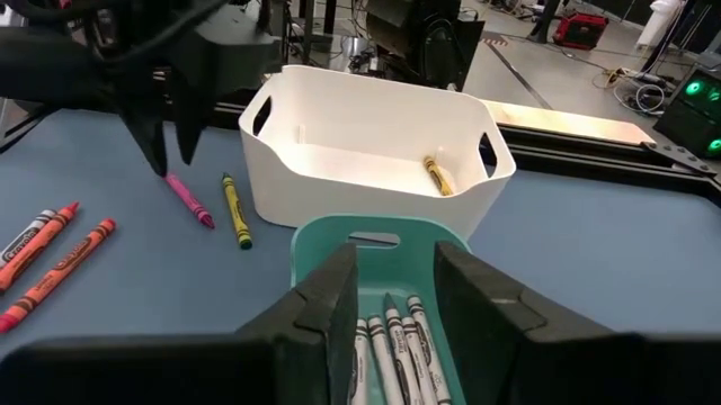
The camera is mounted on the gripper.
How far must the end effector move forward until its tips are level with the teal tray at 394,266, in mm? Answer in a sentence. The approach-axis offset between the TCP and the teal tray at 394,266 is 117 mm.
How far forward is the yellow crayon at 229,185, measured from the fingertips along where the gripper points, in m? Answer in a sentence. The remaining forward travel before the fingers are even with the yellow crayon at 229,185 is 0.196 m.
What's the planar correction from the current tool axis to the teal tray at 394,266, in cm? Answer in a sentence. Aligning the claw with the teal tray at 394,266 in the end effector's frame takes 1.4 cm right and 7.0 cm down.
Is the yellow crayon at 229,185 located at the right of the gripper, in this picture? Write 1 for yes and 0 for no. 0
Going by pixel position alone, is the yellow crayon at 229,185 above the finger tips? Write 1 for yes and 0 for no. 1.
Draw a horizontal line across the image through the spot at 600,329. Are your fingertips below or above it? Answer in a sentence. The fingertips appear above the spot at 600,329 in the image.
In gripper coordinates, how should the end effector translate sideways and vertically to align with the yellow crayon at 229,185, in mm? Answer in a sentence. To line the gripper up with the yellow crayon at 229,185 in its own frame, it should move 119 mm left and 40 mm down.
